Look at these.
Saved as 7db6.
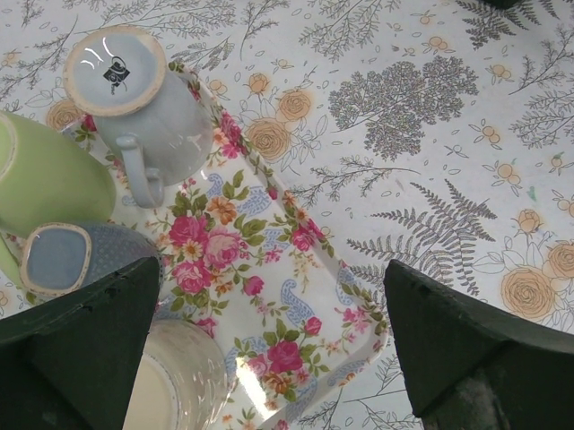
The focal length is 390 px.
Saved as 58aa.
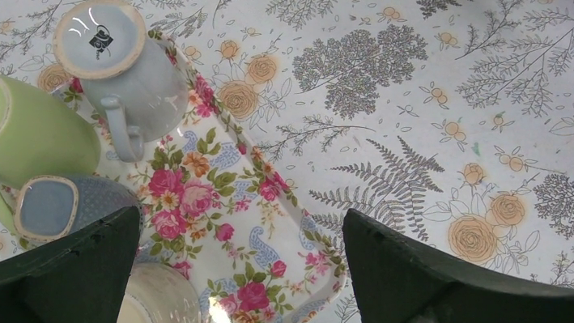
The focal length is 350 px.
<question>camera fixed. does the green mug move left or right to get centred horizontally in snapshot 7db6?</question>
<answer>right</answer>
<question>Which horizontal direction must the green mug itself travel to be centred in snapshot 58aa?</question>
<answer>right</answer>
